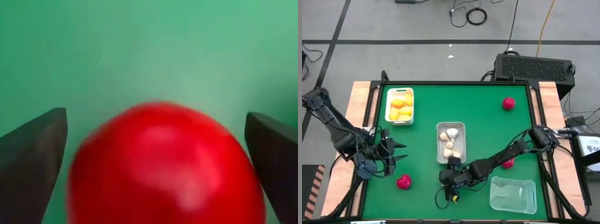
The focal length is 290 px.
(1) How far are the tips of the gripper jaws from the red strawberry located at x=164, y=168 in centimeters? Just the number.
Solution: 3.2
